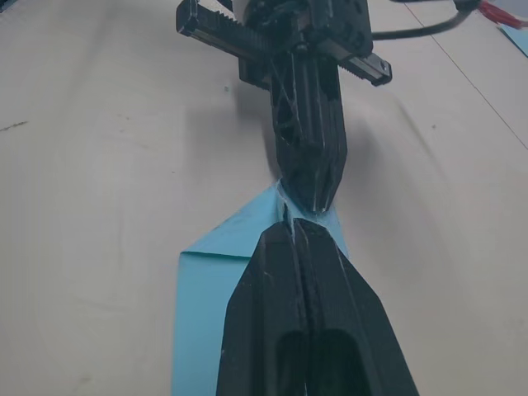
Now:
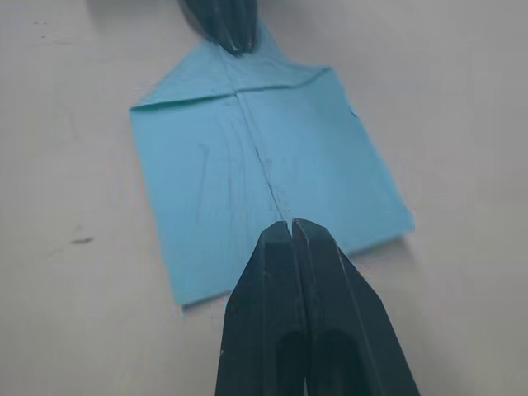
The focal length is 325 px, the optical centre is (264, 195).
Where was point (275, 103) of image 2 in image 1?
hidden
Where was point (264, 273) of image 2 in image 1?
on the gripper
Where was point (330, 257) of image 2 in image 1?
on the gripper
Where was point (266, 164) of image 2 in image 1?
hidden
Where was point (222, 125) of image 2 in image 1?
hidden
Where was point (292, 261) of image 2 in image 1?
on the gripper
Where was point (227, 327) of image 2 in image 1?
on the gripper
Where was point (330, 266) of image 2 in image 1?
on the gripper
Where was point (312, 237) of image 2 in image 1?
on the gripper
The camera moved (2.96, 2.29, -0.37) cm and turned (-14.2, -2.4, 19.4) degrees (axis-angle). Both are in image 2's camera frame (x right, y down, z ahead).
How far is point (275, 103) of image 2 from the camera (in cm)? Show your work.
Match in image 1: hidden, so can't triangulate
Estimated depth: about 13.1 cm
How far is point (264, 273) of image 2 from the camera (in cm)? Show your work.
Match in image 1: it moves with the camera, so can't triangulate
Estimated depth: about 6.8 cm
